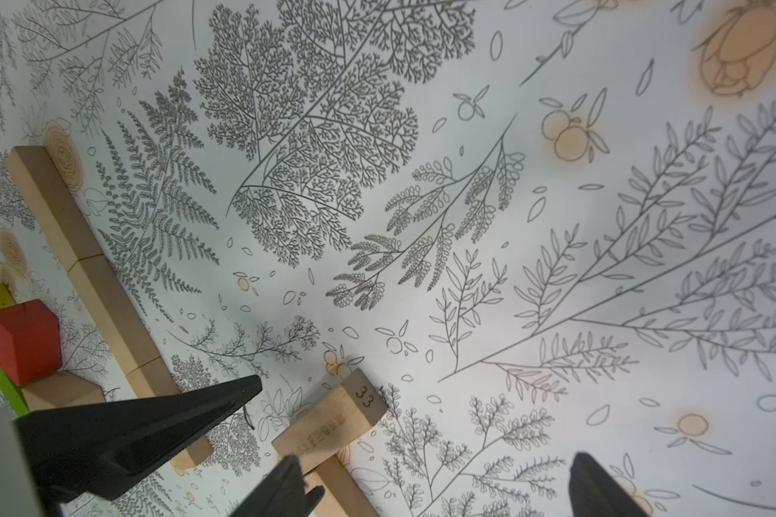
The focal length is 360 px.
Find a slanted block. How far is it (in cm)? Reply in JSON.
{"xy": [63, 389], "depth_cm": 30.9}
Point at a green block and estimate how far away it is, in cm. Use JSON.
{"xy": [12, 393], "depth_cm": 32.2}
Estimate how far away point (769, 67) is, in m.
0.093
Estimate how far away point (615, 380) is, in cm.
13.1
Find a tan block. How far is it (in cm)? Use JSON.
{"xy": [74, 244], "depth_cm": 23.8}
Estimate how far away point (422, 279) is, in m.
0.152
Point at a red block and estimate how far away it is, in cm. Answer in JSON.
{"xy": [23, 324], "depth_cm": 29.6}
